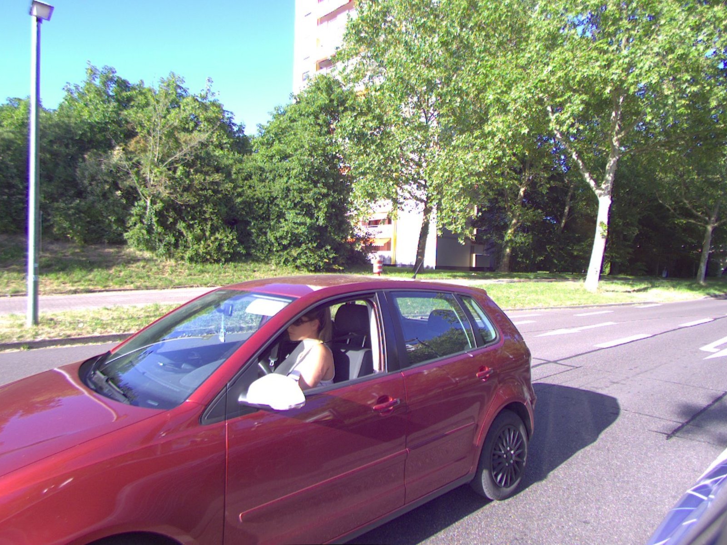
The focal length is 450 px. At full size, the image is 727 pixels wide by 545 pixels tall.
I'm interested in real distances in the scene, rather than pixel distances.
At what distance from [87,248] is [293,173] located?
9788 mm

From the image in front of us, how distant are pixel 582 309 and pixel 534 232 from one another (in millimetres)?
23769

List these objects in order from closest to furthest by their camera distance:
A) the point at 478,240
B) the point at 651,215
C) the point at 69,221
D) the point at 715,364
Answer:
the point at 715,364, the point at 69,221, the point at 478,240, the point at 651,215

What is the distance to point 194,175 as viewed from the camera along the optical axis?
19445 mm

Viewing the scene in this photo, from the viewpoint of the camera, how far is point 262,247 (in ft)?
71.4

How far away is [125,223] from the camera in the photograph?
19.0 metres

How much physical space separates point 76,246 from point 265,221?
8.21m

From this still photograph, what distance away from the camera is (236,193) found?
2167 cm

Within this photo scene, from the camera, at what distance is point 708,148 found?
23.2 m

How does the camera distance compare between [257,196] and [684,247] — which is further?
[684,247]

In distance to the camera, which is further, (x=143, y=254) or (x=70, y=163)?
(x=70, y=163)

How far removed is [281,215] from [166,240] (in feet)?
18.9

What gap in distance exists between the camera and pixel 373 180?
2150cm

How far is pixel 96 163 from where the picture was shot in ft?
66.0

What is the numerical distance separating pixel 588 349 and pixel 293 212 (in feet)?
51.0

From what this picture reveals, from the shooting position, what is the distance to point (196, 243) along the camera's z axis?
19482 mm

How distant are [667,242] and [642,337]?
1860 inches

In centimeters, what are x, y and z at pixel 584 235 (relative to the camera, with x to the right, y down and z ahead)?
(2111, -344, 4453)

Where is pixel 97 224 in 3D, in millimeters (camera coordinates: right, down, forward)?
(-11355, -1962, 18644)

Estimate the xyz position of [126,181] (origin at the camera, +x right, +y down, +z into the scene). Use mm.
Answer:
(-10461, -3840, 19263)

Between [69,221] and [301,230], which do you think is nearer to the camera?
[69,221]

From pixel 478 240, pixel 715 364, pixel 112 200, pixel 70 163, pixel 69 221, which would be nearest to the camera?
pixel 715 364

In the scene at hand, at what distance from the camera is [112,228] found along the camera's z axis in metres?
18.8
